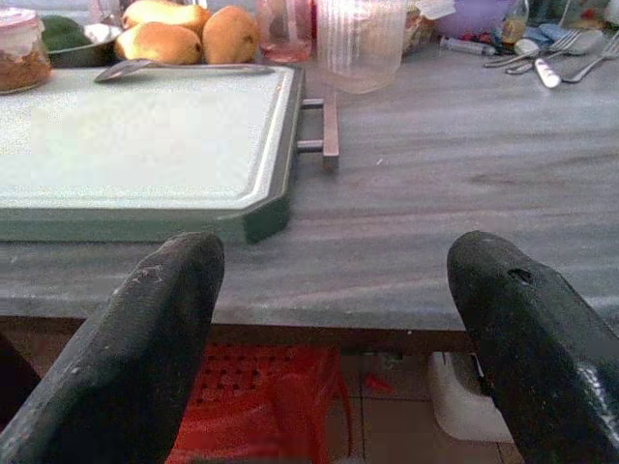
Check which of the spot at [359, 228] and the spot at [410, 382] is farther from the camera.
Answer: The spot at [410, 382].
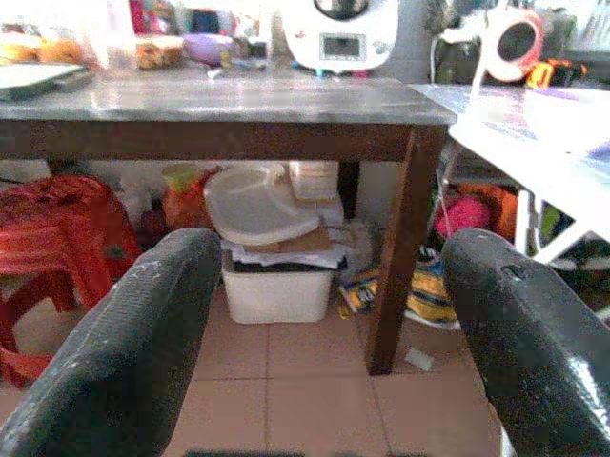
Check which of the spot at [218, 171] and the spot at [376, 129] is farther from the camera.
Answer: The spot at [218, 171].
